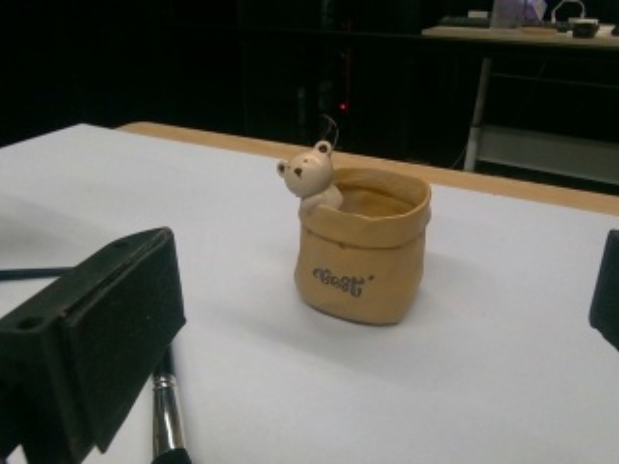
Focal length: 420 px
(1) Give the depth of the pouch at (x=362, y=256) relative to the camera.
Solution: Approx. 0.231 meters
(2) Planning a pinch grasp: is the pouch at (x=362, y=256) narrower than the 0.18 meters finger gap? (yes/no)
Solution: Yes
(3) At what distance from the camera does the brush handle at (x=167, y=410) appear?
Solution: Approx. 0.197 meters
